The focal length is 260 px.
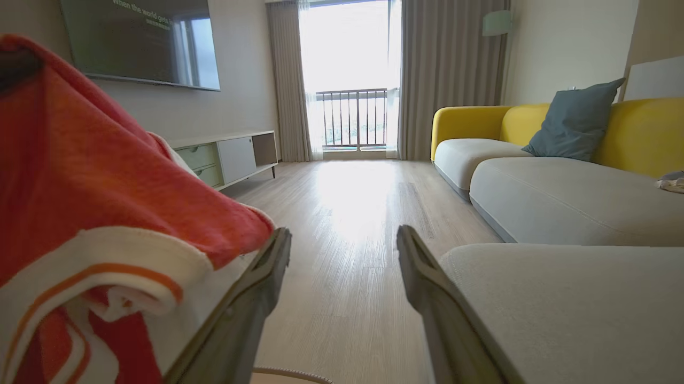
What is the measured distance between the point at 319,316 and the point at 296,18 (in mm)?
3264

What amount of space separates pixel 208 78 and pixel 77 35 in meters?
0.87

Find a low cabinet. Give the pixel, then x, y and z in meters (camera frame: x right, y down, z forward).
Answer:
[229,158], at (-0.779, -0.230, 1.836)

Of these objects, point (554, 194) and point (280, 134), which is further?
point (280, 134)

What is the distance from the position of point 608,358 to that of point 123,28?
2042mm

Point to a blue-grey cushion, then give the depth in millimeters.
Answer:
(574, 120), 1282 millimeters

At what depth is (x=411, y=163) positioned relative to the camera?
2933 millimetres

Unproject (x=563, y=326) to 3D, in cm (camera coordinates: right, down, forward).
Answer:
(26.8, 16.4, 31.3)

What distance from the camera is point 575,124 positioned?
1.28 meters

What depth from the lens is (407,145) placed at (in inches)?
127.99

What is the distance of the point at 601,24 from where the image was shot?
5.149ft

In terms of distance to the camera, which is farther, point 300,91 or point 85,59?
point 300,91

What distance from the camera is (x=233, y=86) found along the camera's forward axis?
7.873ft

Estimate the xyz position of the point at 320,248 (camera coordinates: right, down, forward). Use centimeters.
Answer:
(-9.9, 26.8, 122.8)

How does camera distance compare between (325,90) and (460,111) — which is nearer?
(460,111)

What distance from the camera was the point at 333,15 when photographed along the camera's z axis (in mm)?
3147

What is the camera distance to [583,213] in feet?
2.29

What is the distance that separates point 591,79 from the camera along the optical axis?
1.68m

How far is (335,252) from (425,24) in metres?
2.90
